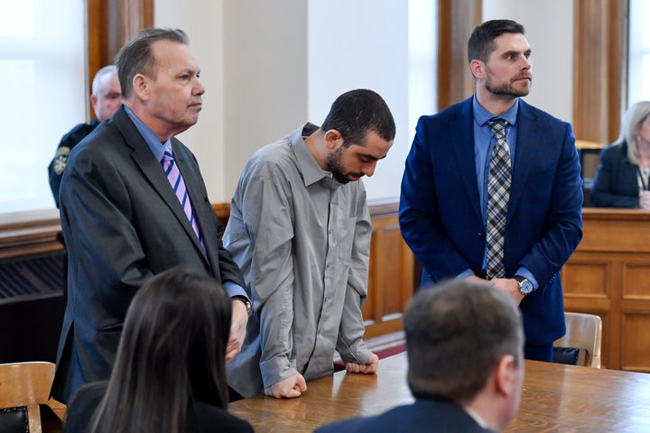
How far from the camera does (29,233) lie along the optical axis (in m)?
8.18

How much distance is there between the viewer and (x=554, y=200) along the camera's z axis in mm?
5947

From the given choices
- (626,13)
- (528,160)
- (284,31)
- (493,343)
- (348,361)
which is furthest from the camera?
(626,13)

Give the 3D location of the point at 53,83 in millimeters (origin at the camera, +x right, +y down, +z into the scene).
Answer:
(-1441, -707, 8835)

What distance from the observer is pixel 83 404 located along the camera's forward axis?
317 centimetres

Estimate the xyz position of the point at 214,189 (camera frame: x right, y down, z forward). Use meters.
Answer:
(-0.67, -0.16, 10.04)

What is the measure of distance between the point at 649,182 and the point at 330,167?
21.7 feet

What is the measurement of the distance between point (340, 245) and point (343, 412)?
2.83ft

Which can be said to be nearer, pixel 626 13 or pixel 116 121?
pixel 116 121

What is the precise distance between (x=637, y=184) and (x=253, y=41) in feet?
9.06

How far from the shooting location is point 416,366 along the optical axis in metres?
2.48

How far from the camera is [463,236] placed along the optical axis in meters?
5.93

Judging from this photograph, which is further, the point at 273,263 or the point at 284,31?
the point at 284,31

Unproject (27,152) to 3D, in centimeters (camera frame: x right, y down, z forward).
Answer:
(-154, -33, 861)

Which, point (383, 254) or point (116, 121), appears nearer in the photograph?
point (116, 121)

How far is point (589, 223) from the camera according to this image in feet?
30.5

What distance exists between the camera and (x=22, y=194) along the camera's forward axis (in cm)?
858

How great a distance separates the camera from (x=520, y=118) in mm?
5941

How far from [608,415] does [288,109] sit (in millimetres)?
5923

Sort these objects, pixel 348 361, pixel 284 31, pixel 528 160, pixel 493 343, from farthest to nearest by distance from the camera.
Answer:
pixel 284 31 > pixel 528 160 > pixel 348 361 > pixel 493 343

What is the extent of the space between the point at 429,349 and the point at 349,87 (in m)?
7.94

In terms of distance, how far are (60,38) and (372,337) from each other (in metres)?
3.46

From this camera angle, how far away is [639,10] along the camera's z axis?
1510 cm
